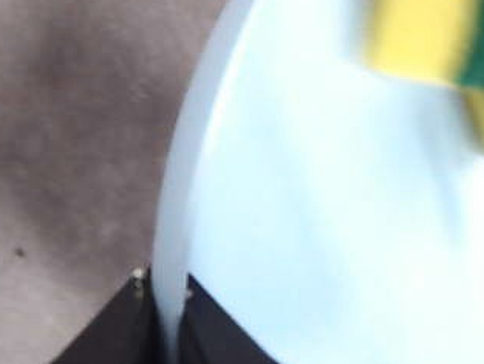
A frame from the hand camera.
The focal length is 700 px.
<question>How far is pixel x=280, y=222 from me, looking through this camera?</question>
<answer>163 millimeters.</answer>
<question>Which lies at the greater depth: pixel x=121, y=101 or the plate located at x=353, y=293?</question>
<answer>Pixel x=121, y=101.</answer>
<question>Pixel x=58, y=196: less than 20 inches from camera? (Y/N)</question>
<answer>Y.</answer>
